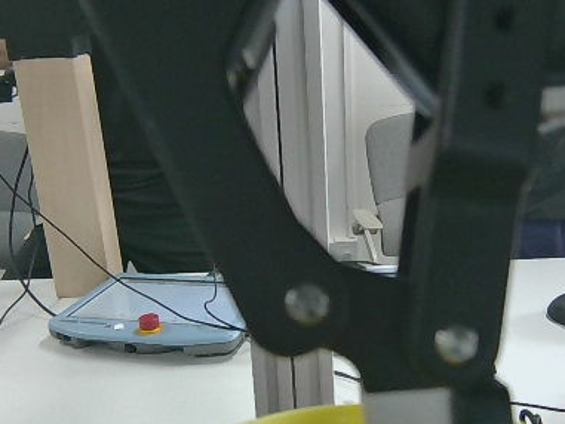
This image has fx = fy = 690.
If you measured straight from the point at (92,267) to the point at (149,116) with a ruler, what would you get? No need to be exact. 112 cm
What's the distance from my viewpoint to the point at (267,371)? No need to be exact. 51 cm
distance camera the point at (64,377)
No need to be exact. 93 cm
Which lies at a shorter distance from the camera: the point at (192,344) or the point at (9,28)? the point at (192,344)
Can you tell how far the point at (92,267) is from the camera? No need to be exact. 119 cm
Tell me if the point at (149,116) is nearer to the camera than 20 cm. yes
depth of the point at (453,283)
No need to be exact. 11 cm
